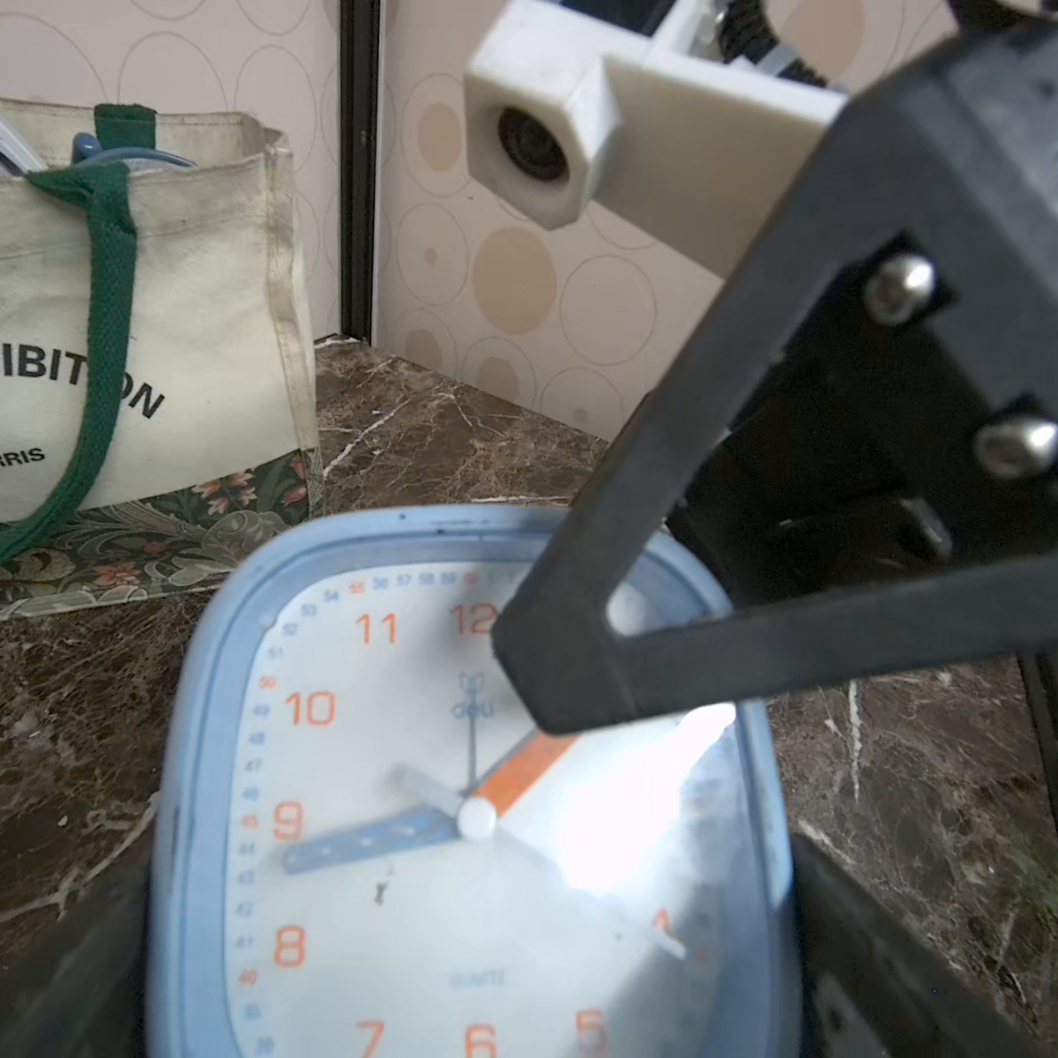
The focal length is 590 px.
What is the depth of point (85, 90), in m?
0.447
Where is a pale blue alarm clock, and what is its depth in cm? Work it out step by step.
Location: (433, 883)
Edges: (163, 782), (777, 782)
Size in pixels = 777 - 163 = 614 px
Real size ≈ 8.2 cm
Distance = focal length × real size / size in pixels = 590 × 8.2 / 614 = 7.9 cm
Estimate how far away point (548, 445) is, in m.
0.574
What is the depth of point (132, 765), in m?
0.285
